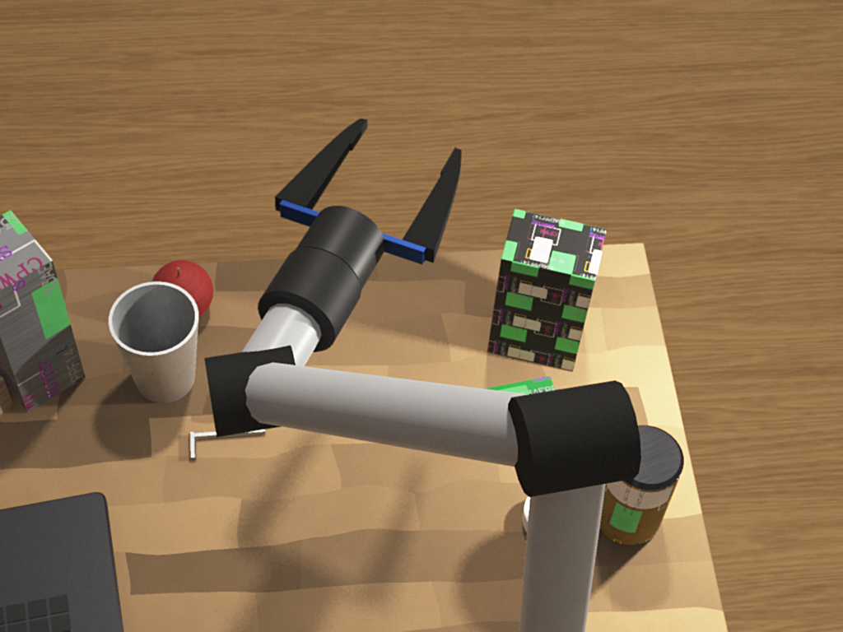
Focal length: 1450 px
> How far from the camera would you say the box seen at (544, 289) is in feet? Just the number.
4.5
> i need the depth for the hex key seen at (211, 435)
Give it in feet. Just the number.
4.6
> Tell me the distance from the viewpoint to the cup seen at (157, 330). Give it in feet. Just the number.
4.7
> What distance is the can seen at (645, 494) from the camera at in feet? Just the number.
4.2
> How far is the spot at pixel (31, 257) from me, looking through this camera in feet? Just the number.
4.2
> The spot at pixel (178, 386) — depth in feet? Just the number.
4.7
